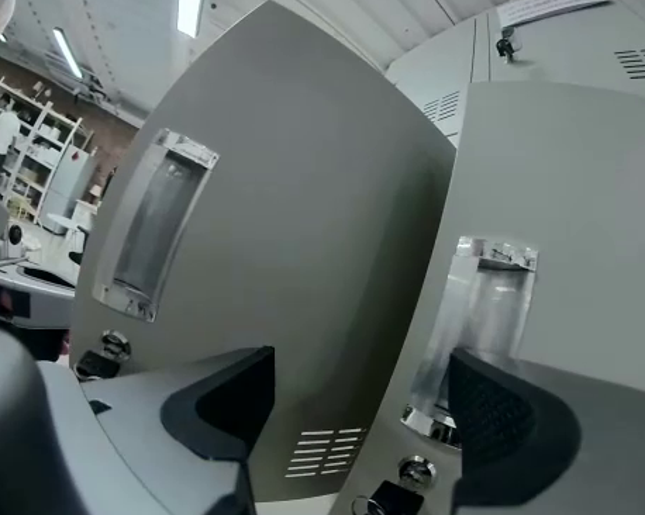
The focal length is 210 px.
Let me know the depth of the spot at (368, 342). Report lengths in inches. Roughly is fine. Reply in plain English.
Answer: In this image, the depth of the spot at (368, 342) is roughly 6 in.
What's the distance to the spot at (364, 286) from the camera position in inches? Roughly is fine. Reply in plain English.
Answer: The depth of the spot at (364, 286) is 6 in.
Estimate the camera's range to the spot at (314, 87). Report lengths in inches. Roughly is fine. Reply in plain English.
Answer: From the viewpoint of this photo, the spot at (314, 87) is 5 in away.
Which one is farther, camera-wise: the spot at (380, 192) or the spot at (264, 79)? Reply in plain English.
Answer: Of the spot at (380, 192) and the spot at (264, 79), the camera is farther from the spot at (380, 192).
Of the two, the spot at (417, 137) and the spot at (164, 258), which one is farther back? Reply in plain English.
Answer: Of the spot at (417, 137) and the spot at (164, 258), the one farther from the camera is the spot at (417, 137).
